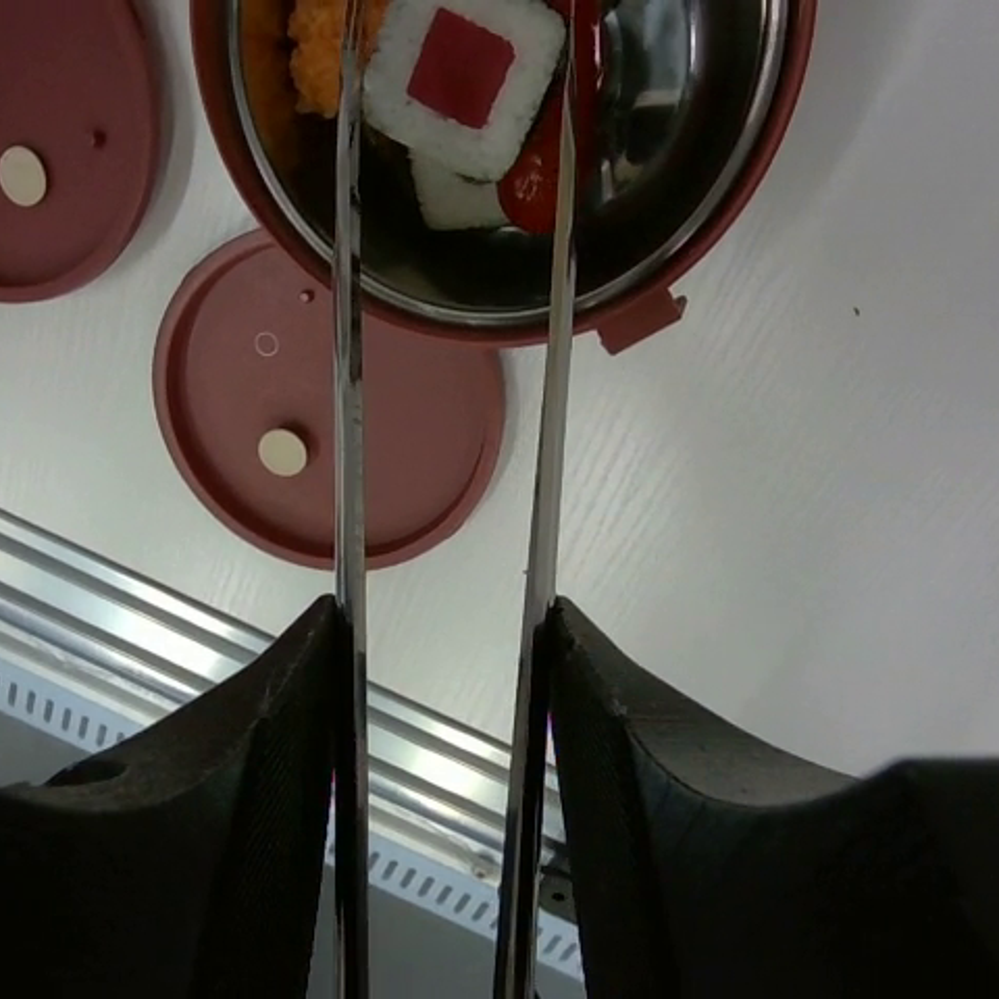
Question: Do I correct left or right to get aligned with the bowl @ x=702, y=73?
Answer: right

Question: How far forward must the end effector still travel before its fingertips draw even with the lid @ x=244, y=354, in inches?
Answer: about 7.0 inches

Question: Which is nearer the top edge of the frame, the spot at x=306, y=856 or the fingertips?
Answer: the fingertips

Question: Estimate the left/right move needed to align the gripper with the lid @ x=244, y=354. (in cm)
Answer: left: 8.1 centimeters

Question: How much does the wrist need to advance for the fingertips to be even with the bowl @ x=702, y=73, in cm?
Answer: about 15.8 centimeters

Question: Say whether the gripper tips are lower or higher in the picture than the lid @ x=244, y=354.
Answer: lower

